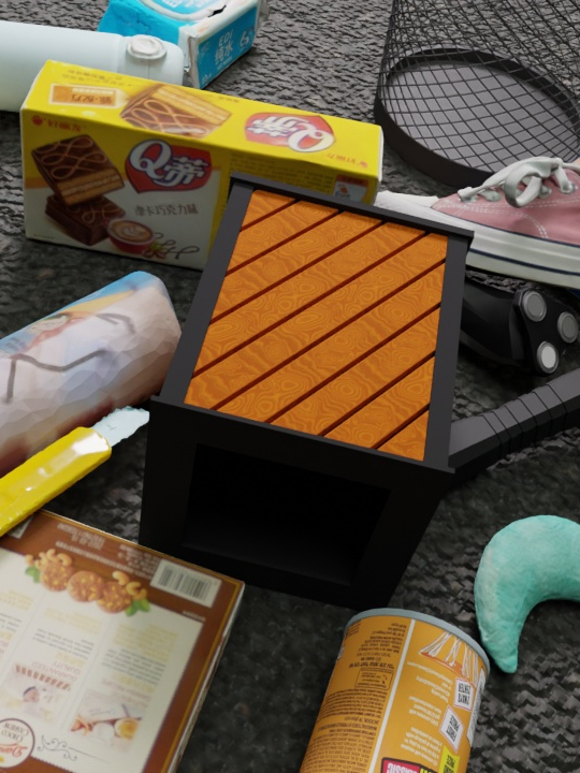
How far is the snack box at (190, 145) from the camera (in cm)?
67.0
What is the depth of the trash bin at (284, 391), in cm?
54.8
